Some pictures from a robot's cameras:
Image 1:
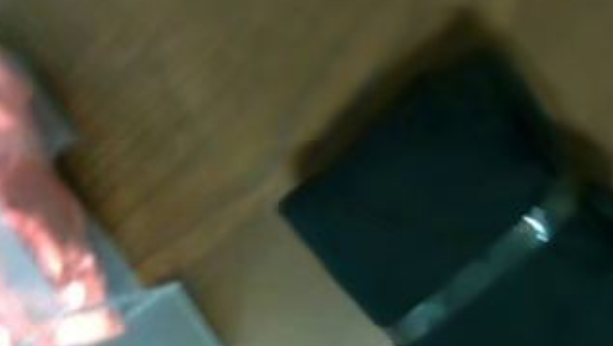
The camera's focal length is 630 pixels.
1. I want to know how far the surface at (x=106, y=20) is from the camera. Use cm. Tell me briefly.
37.7 centimetres, roughly.
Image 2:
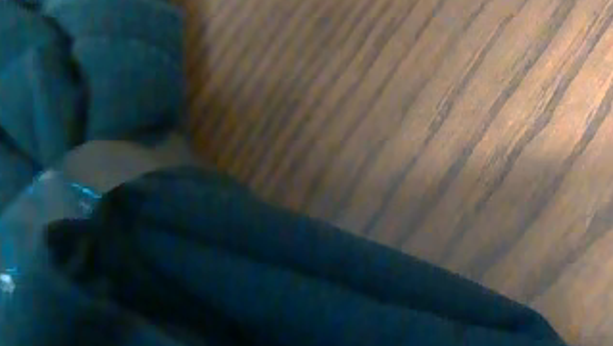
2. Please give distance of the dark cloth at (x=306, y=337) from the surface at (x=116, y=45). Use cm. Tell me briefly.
8.5 centimetres
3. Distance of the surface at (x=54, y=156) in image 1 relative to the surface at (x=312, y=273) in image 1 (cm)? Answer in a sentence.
I get 16.3 centimetres.
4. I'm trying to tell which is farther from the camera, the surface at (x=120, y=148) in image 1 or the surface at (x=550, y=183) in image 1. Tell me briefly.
Probably the surface at (x=120, y=148) in image 1.
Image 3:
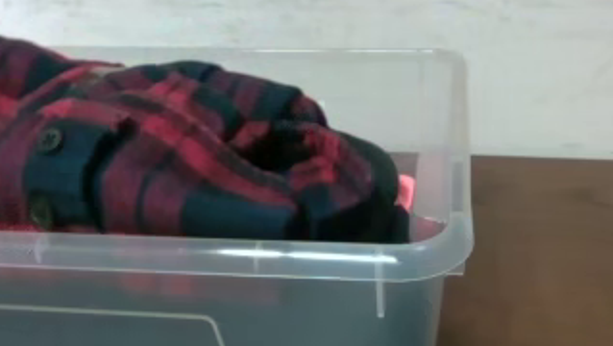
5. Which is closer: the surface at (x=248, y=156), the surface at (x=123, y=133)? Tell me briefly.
Looks like the surface at (x=123, y=133).
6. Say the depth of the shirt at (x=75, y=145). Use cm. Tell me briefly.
Roughly 22.6 centimetres.
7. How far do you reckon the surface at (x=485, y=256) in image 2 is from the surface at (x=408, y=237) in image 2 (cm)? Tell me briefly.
Approximately 1.7 centimetres.
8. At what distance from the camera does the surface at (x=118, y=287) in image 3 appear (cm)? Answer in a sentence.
I'd estimate 23.8 centimetres.
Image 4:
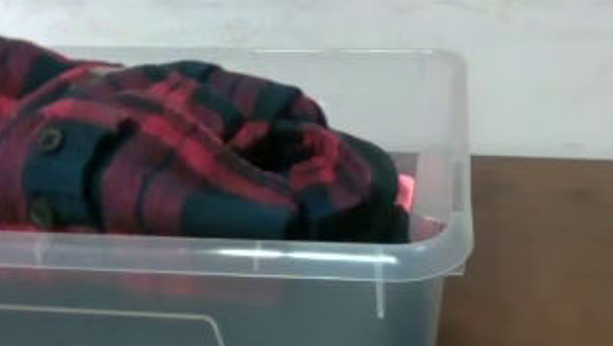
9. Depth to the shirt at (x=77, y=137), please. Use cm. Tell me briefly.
Depth: 22.8 centimetres.
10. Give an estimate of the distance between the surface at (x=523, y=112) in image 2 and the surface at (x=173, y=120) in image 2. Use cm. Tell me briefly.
Looks like 7.9 centimetres.
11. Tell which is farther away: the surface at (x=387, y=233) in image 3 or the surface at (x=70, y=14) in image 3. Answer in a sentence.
The farther one is the surface at (x=70, y=14) in image 3.
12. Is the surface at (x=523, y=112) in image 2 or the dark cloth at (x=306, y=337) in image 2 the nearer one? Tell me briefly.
Should be the dark cloth at (x=306, y=337) in image 2.
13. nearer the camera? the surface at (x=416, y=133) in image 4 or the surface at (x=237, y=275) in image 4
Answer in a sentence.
The closer one is the surface at (x=237, y=275) in image 4.
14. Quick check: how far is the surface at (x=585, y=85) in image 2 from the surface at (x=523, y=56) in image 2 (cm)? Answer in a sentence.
That's roughly 1.5 centimetres.
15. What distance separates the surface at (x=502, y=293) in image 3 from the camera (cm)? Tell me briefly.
Around 39.7 centimetres.
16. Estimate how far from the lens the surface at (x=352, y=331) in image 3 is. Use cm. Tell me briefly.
22.8 centimetres from the camera.
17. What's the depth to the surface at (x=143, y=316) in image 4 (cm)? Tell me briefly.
Close to 24.5 centimetres.
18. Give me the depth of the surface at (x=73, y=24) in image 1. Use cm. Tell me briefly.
Estimated at 38.3 centimetres.
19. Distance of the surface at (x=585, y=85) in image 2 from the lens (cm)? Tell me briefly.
Roughly 12.8 centimetres from the viewpoint.
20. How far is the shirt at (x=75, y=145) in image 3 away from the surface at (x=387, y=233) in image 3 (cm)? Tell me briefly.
Close to 12.9 centimetres.
